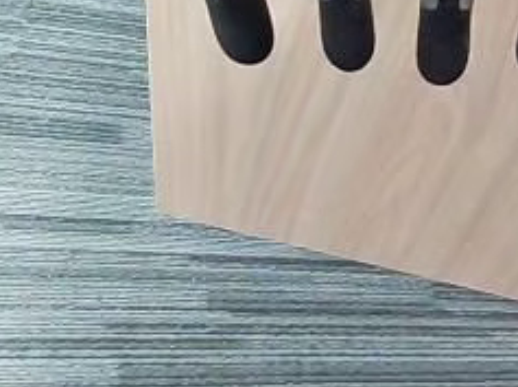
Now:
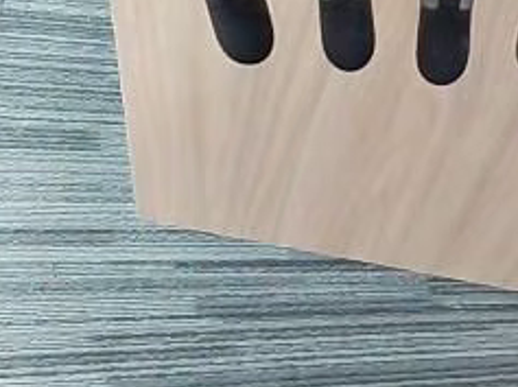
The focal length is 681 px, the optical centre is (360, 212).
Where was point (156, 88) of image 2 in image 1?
[183, 89]
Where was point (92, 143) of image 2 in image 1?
[115, 136]
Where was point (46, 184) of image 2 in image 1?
[69, 174]
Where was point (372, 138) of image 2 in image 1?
[387, 147]
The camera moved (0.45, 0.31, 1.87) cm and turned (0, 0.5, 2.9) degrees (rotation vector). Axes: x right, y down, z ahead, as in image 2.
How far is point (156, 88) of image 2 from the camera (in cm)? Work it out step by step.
In image 1: (183, 89)
Lens distortion: small
Without the rotation = (183, 89) rotated by (0, -0.5, -2.9) degrees = (171, 98)
Disparity in x = 171 - 156 = 15 px
Pixels from centre = 171 - 360 = -189 px
Depth = (focal length · move right - pixels from centre · move ahead) / disparity = (681 · 0.45 - (-189) · 1.87) / 15 = (306.45 - (-353.43)) / 15 = 659.88 / 15 = 44.0 cm
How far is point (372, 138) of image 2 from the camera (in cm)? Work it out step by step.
In image 1: (387, 147)
Lens distortion: small
Without the rotation = (387, 147) rotated by (0, -0.5, -2.9) degrees = (378, 146)
Disparity in y = 146 - 138 = 8 px, too small to triangulate
Depth ≈ 46.1 cm
